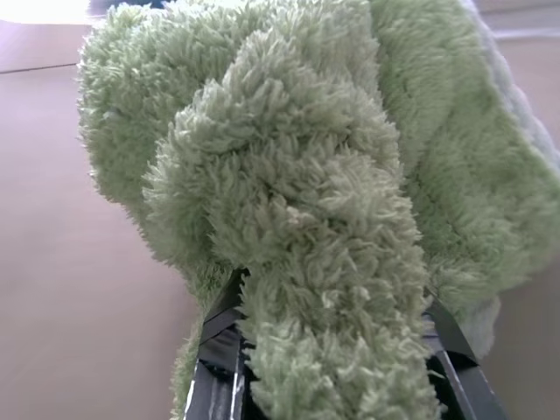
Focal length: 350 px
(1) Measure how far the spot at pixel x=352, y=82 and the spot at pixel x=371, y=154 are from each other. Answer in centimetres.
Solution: 1.5 cm
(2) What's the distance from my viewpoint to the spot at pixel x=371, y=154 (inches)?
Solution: 2.5 in
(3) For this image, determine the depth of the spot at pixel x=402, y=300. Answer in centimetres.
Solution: 5.7 cm
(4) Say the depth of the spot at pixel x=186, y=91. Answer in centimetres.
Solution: 7.1 cm
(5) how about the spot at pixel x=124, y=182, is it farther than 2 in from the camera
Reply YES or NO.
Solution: YES
